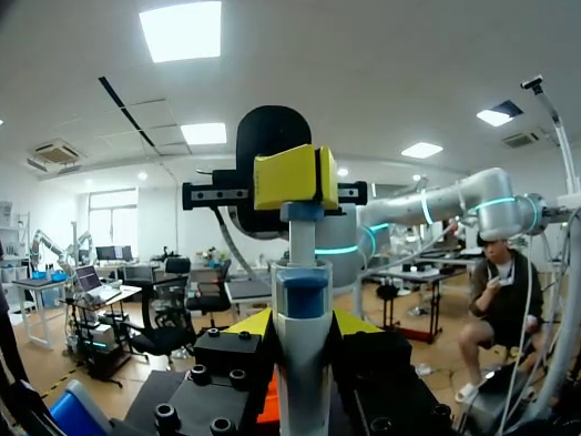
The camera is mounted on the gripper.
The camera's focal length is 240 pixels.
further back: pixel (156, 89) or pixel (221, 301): Pixel (221, 301).
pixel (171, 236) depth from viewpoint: 15.7ft.
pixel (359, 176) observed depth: 18.1ft.
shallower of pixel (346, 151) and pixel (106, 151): Pixel (106, 151).
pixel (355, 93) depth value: 7.4ft.
